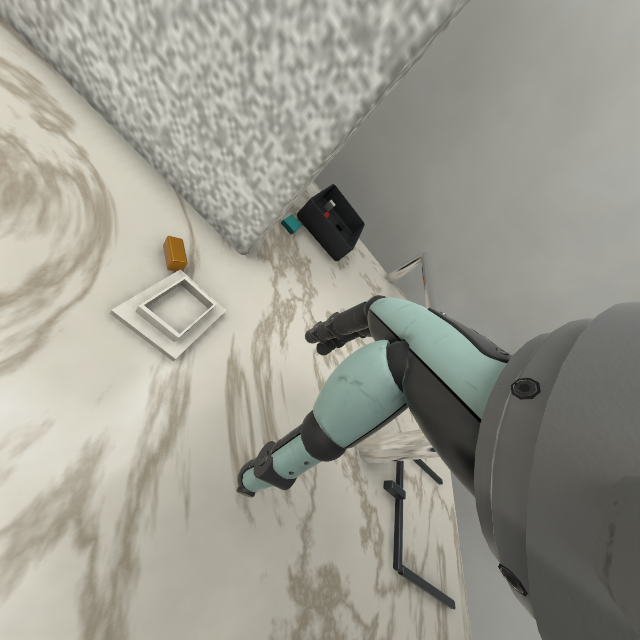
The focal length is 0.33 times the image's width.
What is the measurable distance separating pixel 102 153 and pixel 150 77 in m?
0.083

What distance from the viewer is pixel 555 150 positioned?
1.921ft

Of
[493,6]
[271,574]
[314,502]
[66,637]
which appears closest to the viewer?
[66,637]

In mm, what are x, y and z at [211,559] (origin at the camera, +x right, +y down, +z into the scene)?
(-72, 159, 158)

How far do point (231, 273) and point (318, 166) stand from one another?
5.75 inches

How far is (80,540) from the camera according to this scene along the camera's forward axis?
4.95 inches

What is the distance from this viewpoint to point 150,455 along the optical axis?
160 millimetres

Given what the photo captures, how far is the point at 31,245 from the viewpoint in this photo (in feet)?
0.538

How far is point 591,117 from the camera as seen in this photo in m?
0.540

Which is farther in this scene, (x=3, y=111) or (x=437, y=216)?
(x=437, y=216)

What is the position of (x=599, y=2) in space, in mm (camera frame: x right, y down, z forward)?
(533, -605, 455)

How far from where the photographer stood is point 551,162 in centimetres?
59.9

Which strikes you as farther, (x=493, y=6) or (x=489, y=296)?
(x=489, y=296)

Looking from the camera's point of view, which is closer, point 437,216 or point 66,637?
point 66,637

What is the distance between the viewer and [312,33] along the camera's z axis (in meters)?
0.172

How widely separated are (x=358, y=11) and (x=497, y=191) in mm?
701

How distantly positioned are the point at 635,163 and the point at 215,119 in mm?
923

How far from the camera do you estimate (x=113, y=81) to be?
8.90 inches

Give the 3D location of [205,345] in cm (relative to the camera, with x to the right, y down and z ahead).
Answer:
(-10.5, 2.3, 21.9)

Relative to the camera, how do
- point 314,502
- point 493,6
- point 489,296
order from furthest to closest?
point 489,296, point 493,6, point 314,502

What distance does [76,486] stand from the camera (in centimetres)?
13.3

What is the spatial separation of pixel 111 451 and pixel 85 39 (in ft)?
1.137

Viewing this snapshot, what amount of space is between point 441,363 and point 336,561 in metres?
0.259
